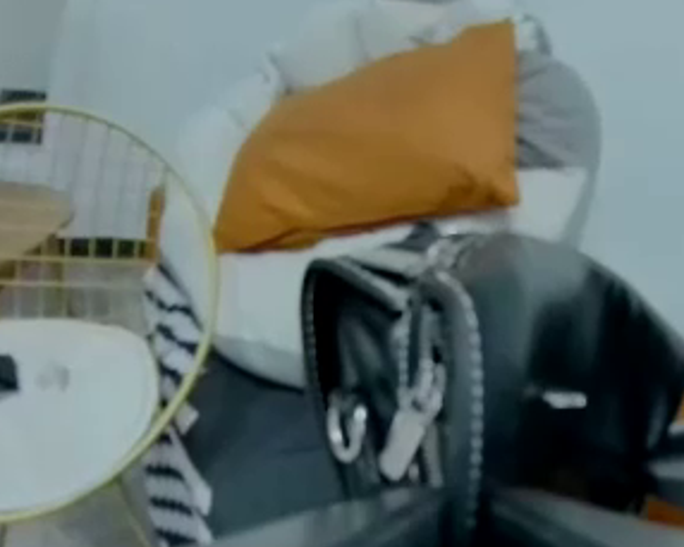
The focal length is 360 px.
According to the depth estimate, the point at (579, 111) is 41 cm from the camera.
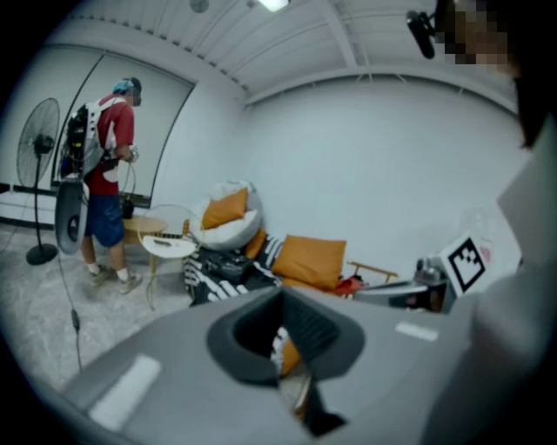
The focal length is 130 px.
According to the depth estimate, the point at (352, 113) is 104 cm from the camera.
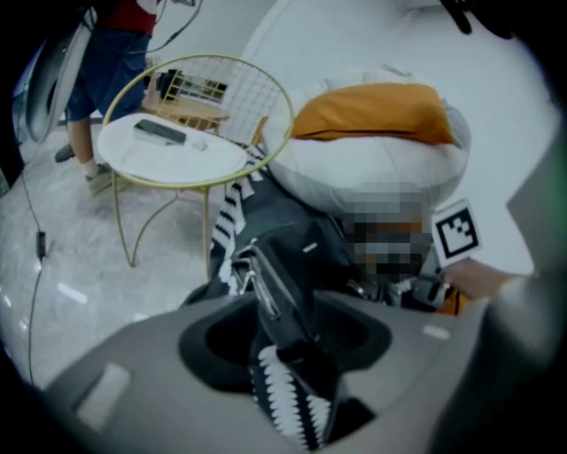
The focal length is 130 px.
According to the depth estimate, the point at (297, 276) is 17 cm from the camera.
